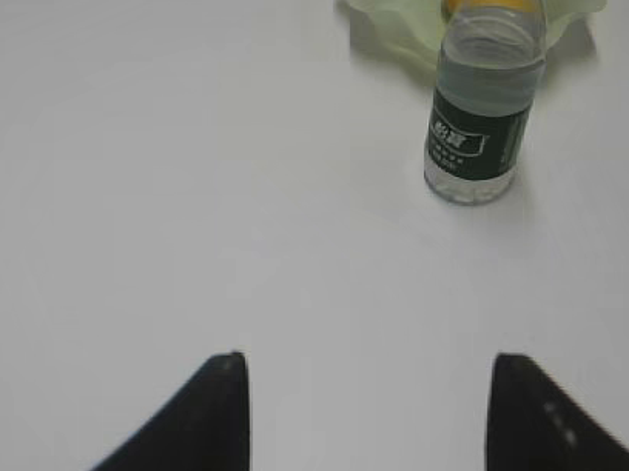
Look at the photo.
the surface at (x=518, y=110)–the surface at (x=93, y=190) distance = 26.6 centimeters
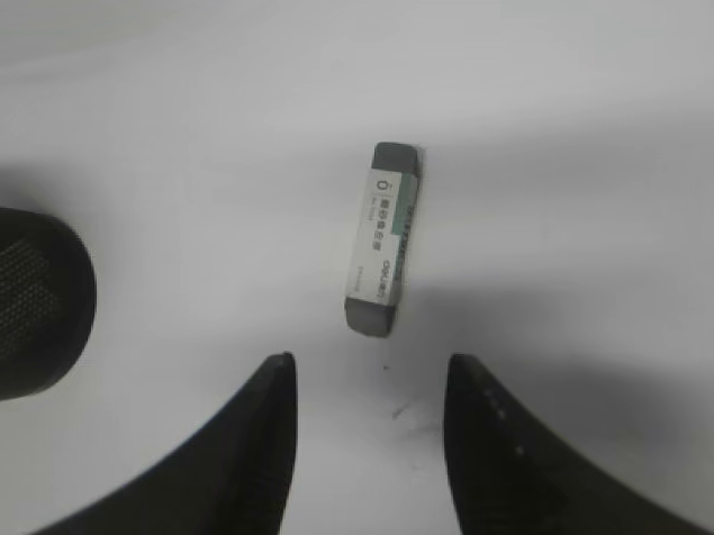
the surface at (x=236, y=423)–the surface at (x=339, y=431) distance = 11.0 centimeters
